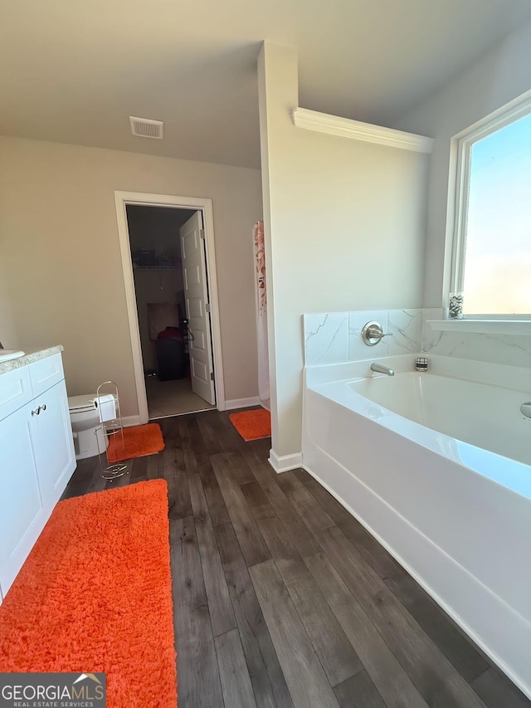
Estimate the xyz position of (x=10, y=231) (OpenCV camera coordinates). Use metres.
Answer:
(-2.03, -0.98, 2.21)

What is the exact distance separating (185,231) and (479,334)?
2.95 meters

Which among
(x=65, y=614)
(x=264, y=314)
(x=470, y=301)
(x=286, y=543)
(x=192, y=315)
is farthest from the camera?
(x=192, y=315)

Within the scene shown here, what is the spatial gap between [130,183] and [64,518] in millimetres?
2581

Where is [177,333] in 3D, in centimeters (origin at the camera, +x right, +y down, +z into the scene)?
(-137, -32, 431)

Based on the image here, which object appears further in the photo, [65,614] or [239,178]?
[239,178]

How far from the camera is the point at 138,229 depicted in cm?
437

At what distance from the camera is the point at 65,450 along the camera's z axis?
1757 mm

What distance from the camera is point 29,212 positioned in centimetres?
224

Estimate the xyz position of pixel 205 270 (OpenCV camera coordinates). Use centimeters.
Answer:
(-60, -84, 280)

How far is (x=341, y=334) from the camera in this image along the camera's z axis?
1866mm

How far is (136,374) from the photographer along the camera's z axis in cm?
268

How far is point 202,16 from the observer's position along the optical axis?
1.34 m

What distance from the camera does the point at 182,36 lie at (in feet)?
4.73

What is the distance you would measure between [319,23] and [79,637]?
280 centimetres

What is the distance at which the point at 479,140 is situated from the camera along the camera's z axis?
1761 millimetres

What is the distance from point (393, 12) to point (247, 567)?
2.68m

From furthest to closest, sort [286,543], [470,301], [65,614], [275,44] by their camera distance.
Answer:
[470,301] → [275,44] → [286,543] → [65,614]

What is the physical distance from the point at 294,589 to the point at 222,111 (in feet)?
9.26

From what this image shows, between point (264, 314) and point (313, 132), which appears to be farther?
point (264, 314)

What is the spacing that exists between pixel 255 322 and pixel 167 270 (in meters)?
2.44

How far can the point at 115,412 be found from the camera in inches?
80.9

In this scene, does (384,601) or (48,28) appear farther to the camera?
(48,28)
